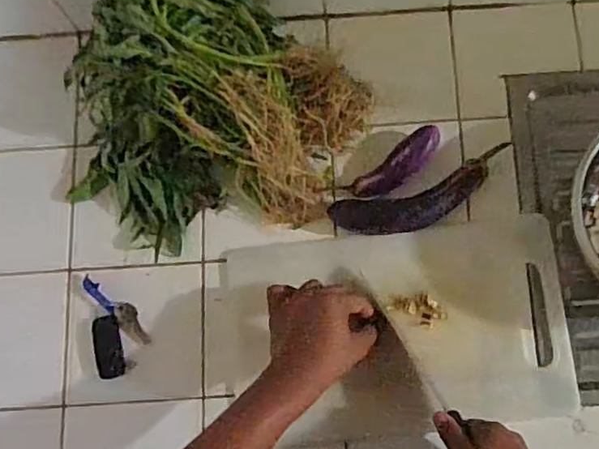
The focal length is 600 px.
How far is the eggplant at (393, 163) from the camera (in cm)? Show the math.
Edge pixels: (337, 196), (437, 126)
Physical size ≈ 13.9 cm
Size in pixels = sqrt((437 - 337)^2 + (196 - 126)^2) = 122 px
Depth = focal length * physical size / size in pixels = 600 * 13.9 / 122 = 68.4 cm
